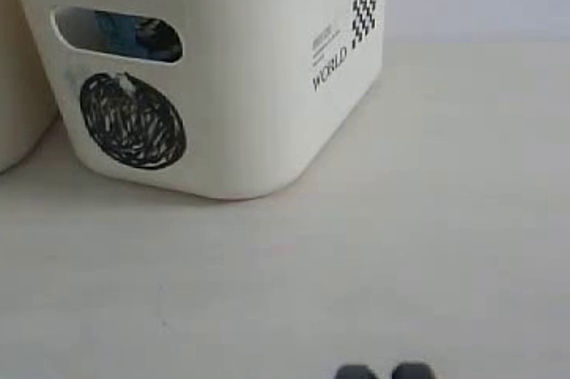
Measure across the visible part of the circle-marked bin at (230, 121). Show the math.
Actual size ≈ 22.9 cm
Edge pixels: (35, 33), (381, 33)
Apparent size = 381 − 35 = 346 px
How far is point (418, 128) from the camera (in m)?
0.542
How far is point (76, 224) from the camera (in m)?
0.452
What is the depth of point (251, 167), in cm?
45.2
